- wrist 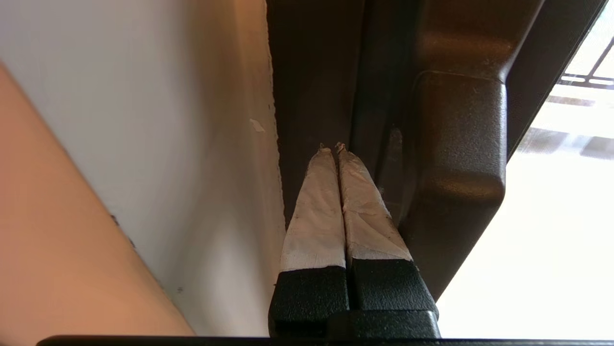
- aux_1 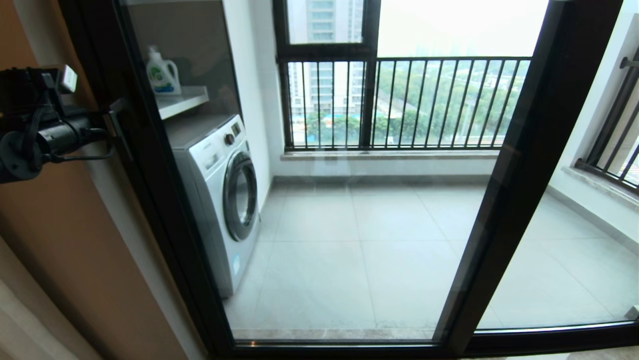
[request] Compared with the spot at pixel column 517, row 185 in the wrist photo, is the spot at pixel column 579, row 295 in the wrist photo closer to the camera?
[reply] Yes.
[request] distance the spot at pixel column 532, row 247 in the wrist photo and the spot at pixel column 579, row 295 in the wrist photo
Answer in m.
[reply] My estimate is 0.21 m.
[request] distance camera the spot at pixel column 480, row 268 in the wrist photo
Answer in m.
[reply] 1.21 m, roughly.
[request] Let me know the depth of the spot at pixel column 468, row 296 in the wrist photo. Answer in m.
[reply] Approximately 1.16 m.
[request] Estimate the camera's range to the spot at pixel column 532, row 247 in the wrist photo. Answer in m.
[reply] The spot at pixel column 532, row 247 in the wrist photo sits about 1.28 m away.
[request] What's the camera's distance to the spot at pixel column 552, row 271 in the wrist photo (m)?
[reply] It's roughly 1.20 m from the lens.
